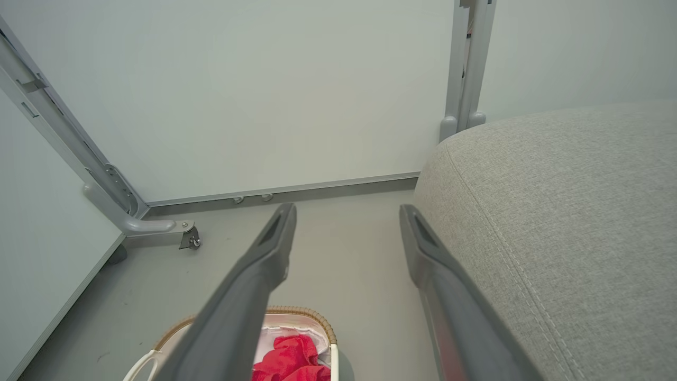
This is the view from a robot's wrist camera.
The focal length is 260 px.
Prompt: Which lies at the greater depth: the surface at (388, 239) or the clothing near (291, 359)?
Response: the surface at (388, 239)

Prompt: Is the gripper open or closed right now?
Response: It is open.

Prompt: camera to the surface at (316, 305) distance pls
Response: approximately 56.1 cm

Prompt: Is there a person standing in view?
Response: No, nobody is visible.

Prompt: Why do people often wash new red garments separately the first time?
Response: The dye can bleed onto other clothes.

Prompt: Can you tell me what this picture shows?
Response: Two dark gripper fingers reach over a grey floor with a basket holding red fabric, beside a light grey upholstered piece and white panels on wheeled frames.

